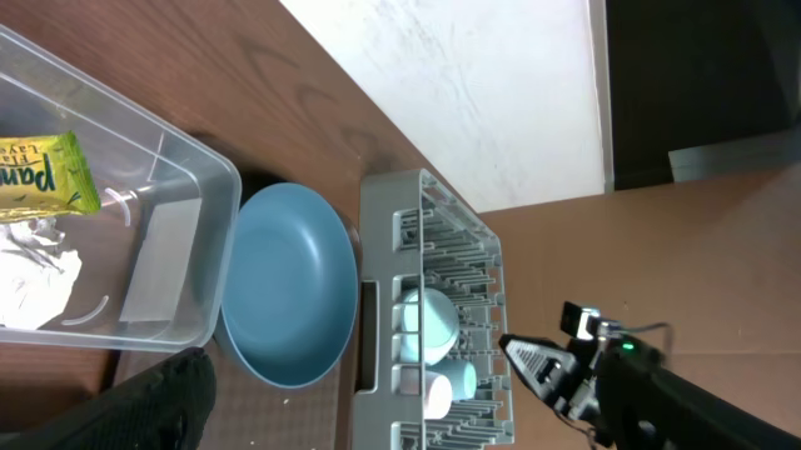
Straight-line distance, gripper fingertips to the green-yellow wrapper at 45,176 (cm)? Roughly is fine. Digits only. 25
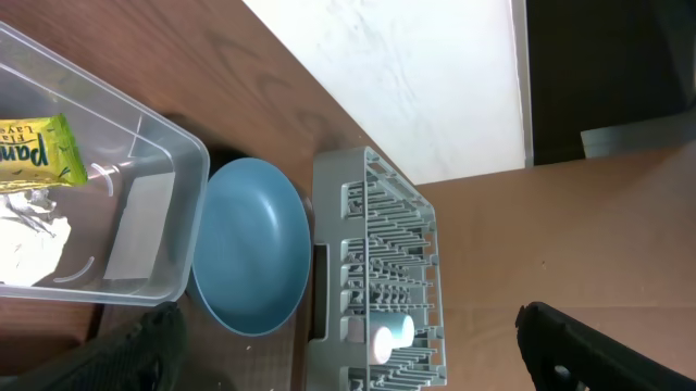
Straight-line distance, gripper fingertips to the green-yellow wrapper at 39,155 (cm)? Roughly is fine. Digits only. 25
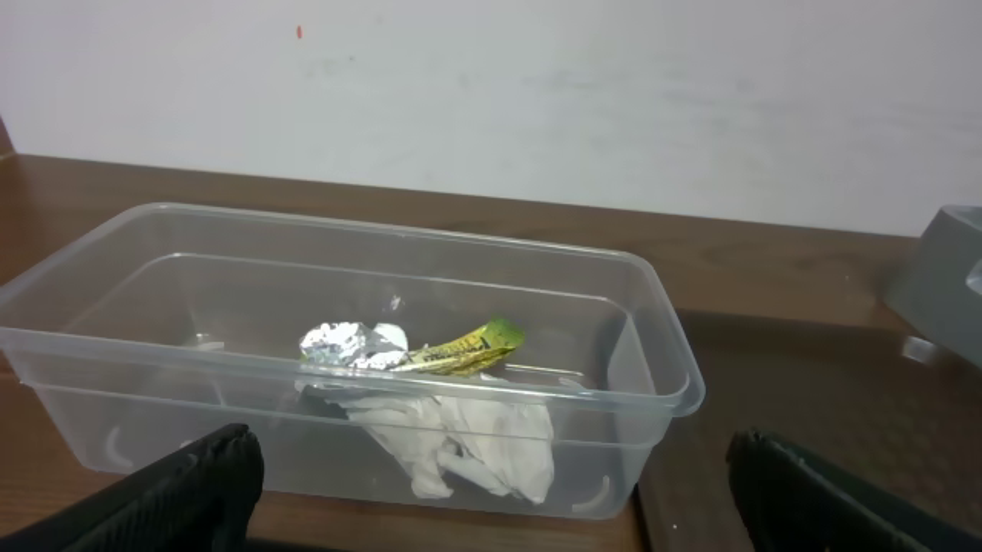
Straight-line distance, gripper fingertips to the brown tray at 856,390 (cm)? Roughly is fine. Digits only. 39
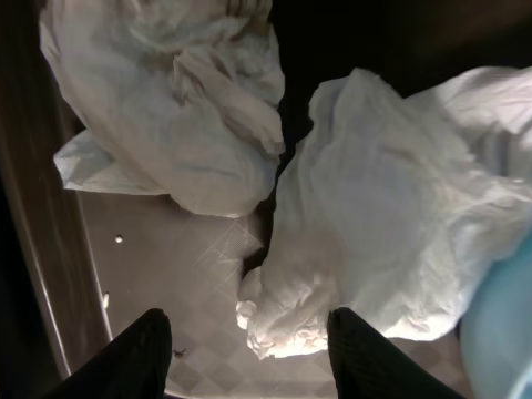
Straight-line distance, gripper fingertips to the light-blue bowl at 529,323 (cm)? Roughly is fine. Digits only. 7
